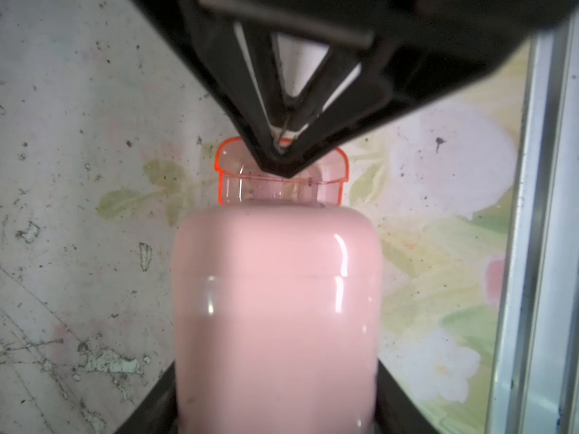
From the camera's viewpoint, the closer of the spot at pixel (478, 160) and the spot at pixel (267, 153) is the spot at pixel (267, 153).
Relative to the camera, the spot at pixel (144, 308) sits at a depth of 13 centimeters.
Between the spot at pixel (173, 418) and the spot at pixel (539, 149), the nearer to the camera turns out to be the spot at pixel (173, 418).
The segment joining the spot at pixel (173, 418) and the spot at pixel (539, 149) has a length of 20 centimeters.
